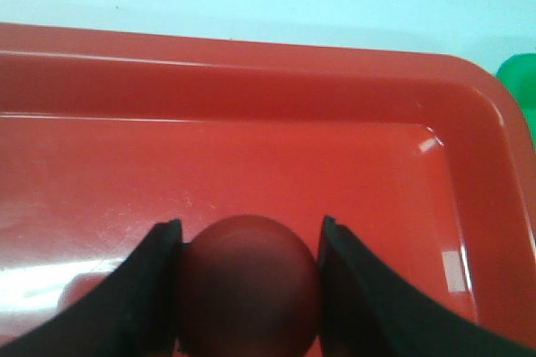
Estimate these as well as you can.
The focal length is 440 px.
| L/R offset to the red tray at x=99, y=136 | 58 mm to the left. |
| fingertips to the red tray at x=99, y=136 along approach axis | 72 mm. |
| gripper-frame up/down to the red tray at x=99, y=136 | 16 mm up. |
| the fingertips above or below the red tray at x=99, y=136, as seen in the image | Below. |
